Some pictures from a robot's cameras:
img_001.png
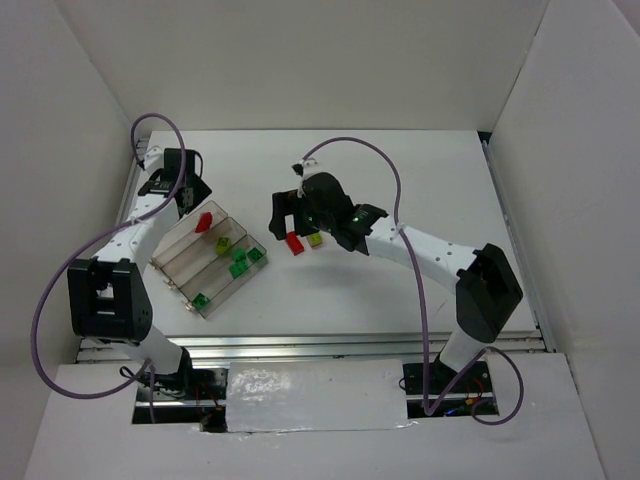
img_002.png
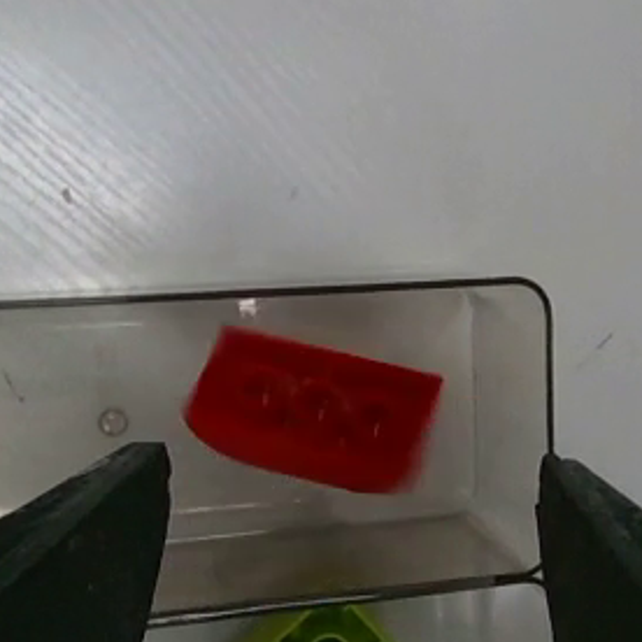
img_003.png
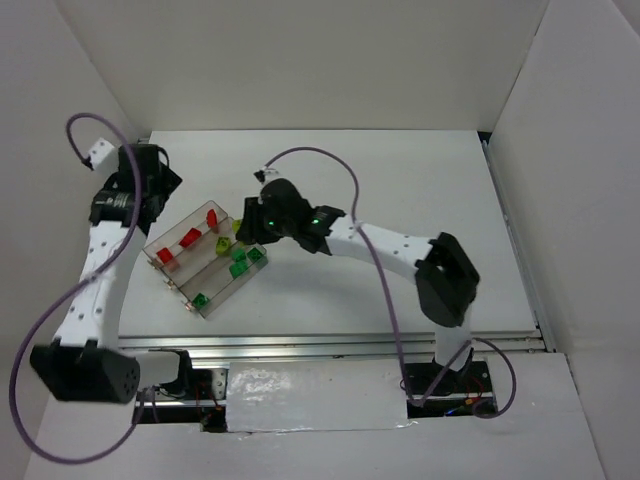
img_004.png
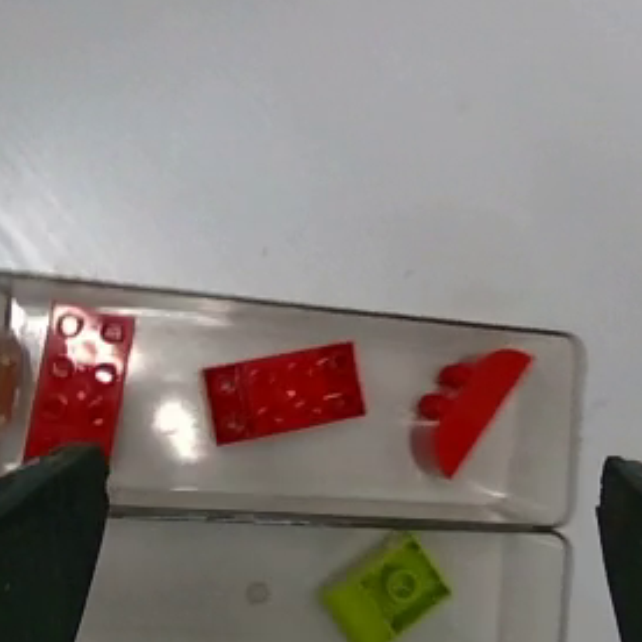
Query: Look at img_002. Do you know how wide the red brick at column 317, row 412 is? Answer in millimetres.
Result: roughly 36 mm
